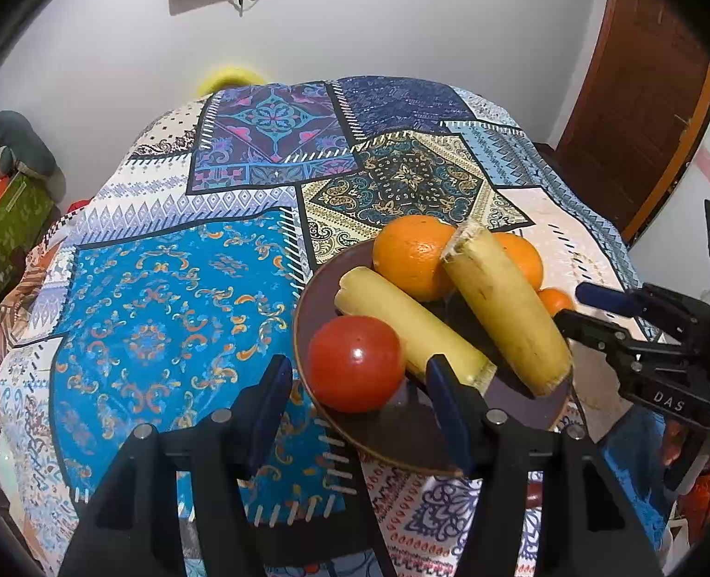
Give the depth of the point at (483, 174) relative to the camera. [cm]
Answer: About 32.0 centimetres
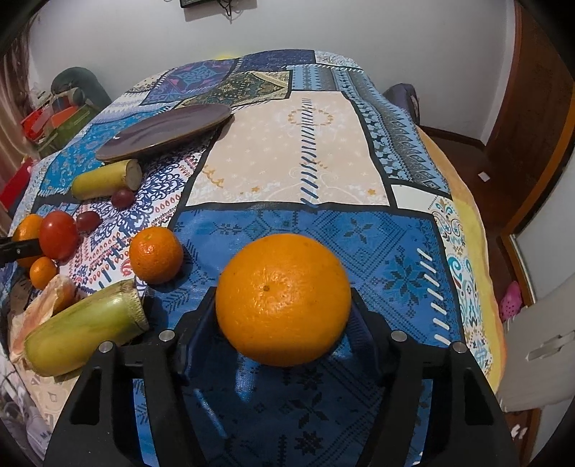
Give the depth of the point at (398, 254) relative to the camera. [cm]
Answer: About 13.2 centimetres
